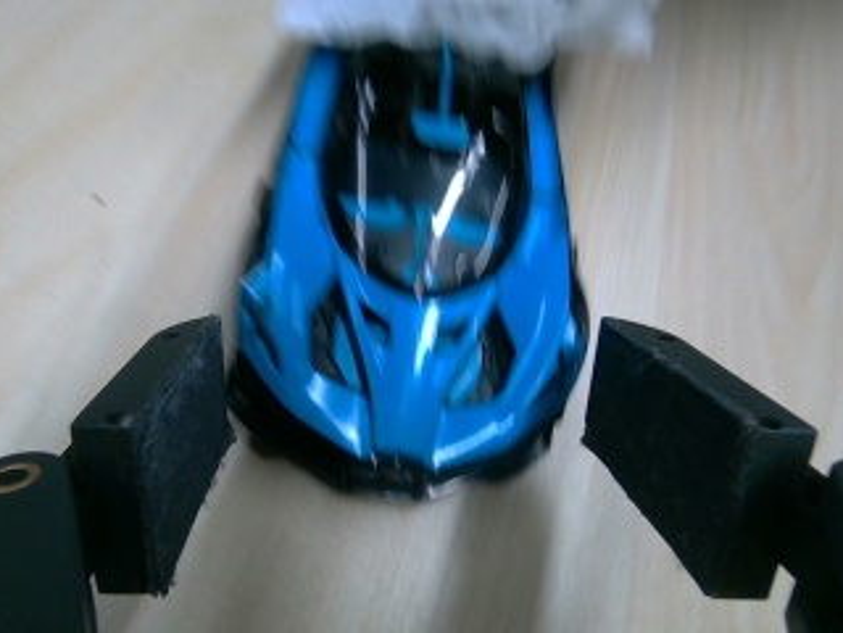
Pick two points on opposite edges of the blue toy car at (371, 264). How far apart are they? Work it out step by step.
True span ≈ 5.5 cm
Endpoints: (254, 250), (578, 291)
Apparent span = √((578 - 254)² + (291 - 250)²) = 327 px
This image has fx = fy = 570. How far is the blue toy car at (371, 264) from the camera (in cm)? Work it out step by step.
Depth = focal length · true span / apparent span = 570 · 5.5 / 327 = 9.6 cm
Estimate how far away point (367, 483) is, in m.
0.087
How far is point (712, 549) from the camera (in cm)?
6.5
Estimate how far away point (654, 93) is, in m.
0.190
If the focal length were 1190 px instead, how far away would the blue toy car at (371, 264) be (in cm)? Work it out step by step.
Depth = focal length · true span / apparent span = 1190 · 5.5 / 327 = 20.0 cm
